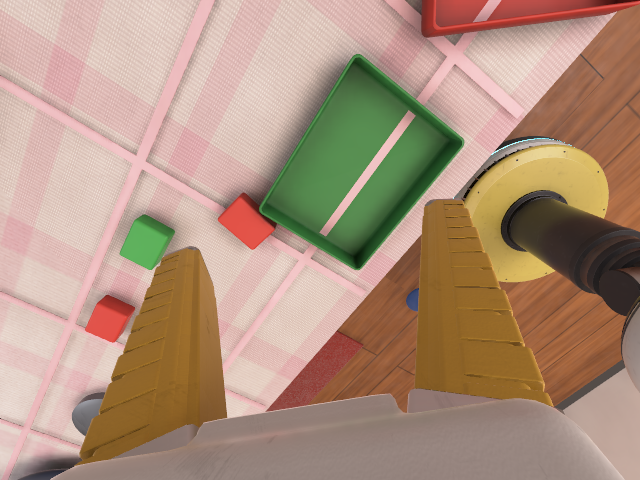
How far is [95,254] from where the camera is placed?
548 millimetres

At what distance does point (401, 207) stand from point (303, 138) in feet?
0.642

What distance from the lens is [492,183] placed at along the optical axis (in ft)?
2.825

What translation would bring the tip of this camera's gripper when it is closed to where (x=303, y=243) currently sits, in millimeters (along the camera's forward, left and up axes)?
(379, 27, -3)

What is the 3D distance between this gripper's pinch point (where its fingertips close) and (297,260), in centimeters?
39.7

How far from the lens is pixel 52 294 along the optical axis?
587 millimetres

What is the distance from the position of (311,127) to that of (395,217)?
19.7 centimetres

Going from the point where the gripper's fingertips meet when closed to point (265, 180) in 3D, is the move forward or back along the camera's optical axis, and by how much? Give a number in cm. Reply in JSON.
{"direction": "forward", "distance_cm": 33.1}

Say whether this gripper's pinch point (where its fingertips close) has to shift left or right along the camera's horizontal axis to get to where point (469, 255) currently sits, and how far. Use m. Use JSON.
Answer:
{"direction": "right", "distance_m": 0.053}

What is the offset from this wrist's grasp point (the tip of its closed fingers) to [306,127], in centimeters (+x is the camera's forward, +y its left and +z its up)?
(29.8, 1.7, 17.8)

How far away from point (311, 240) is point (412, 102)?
25.2cm

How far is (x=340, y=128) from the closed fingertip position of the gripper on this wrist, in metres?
0.345

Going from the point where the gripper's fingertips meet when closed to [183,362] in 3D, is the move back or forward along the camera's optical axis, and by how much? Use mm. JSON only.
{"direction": "back", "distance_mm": 86}

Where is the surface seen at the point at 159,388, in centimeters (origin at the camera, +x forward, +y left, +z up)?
(7.4, 4.0, -3.7)

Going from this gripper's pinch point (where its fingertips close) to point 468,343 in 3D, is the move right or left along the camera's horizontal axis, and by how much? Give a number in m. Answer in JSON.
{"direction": "right", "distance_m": 0.037}

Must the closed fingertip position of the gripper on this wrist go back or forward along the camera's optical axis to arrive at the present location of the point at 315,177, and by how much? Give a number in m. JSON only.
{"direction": "forward", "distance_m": 0.326}

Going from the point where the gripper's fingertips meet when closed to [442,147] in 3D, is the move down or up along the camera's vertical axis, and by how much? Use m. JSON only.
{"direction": "up", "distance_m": 0.150}

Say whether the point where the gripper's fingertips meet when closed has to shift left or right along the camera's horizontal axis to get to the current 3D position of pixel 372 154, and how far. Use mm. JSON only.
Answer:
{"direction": "right", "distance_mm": 88}

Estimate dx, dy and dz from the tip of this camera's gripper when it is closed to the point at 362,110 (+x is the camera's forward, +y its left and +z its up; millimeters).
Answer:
(285, -68, 199)

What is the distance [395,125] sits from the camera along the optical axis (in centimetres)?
46.2
